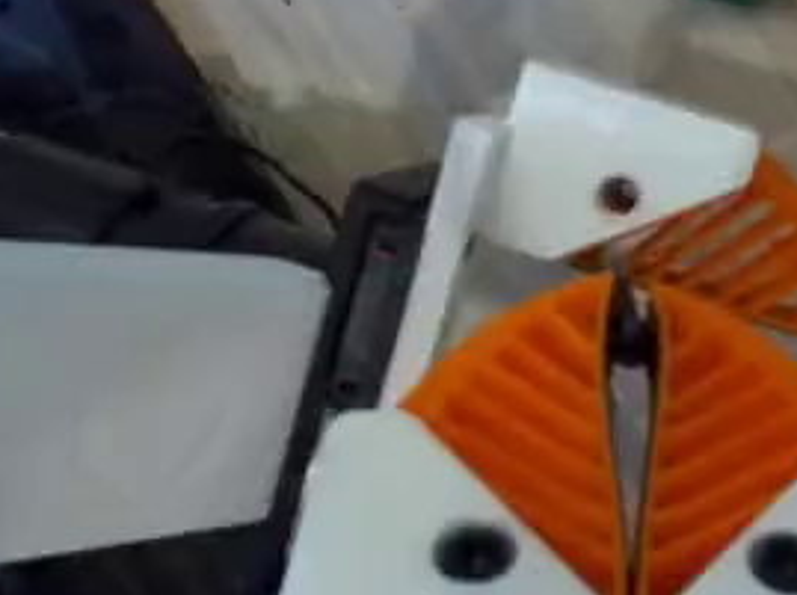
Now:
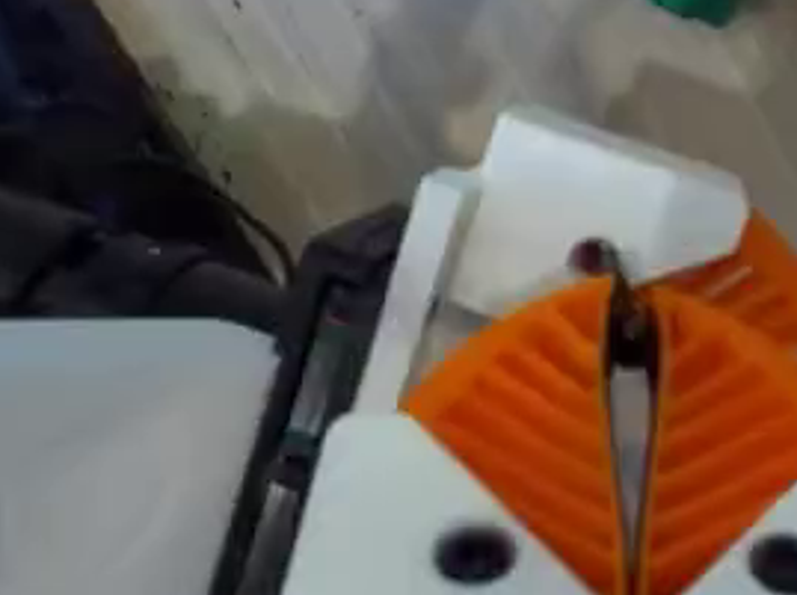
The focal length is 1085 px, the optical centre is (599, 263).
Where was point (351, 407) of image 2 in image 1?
[393, 345]
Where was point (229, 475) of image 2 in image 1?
[278, 401]
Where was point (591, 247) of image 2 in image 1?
[614, 184]
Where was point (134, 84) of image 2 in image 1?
[193, 80]
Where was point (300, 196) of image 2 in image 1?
[348, 184]
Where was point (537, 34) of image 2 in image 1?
[569, 20]
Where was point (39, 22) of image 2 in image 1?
[105, 24]
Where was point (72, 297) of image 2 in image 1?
[136, 244]
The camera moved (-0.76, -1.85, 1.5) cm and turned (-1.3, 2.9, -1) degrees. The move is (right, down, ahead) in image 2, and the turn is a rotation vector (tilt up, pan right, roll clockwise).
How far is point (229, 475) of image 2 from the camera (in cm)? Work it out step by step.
In image 1: (278, 401)
Lens distortion: small
Without the rotation = (278, 401) rotated by (1.3, -2.9, 1) degrees = (216, 372)
Shift in y = 372 - 475 = -103 px
Pixels from centre = 372 - 263 = 109 px
Depth = (focal length * move down - pixels from centre * move ahead) / shift = (1085 * (-1.85) - 109 * 1.5) / (-103) = (-2007.25 - 163.5) / (-103) = -2170.75 / (-103) = 21.1 cm
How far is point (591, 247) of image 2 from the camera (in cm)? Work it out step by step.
In image 1: (614, 184)
Lens distortion: small
Without the rotation = (614, 184) rotated by (1.3, -2.9, 1) degrees = (561, 159)
Shift in y = 159 - 247 = -88 px
Pixels from centre = 159 - 263 = -104 px
Depth = (focal length * move down - pixels from centre * move ahead) / shift = (1085 * (-1.85) - (-104) * 1.5) / (-88) = (-2007.25 - (-156)) / (-88) = -1851.25 / (-88) = 21.0 cm
